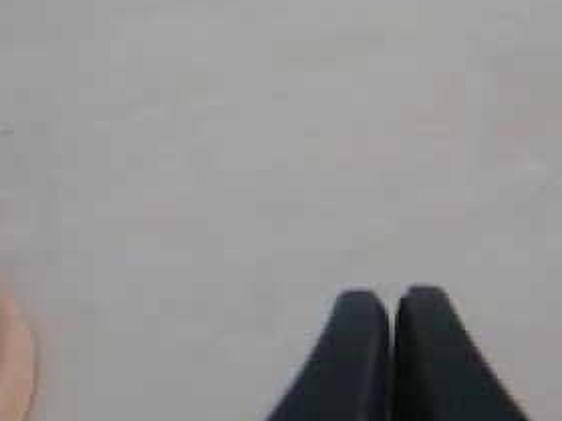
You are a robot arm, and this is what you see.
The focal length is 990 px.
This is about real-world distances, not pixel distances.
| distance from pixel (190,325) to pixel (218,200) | 6.2 centimetres |
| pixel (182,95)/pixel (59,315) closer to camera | pixel (59,315) |
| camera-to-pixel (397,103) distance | 41.9 centimetres |
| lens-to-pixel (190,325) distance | 35.7 centimetres |
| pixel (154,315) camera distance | 36.5 centimetres |
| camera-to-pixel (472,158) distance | 38.3 centimetres |
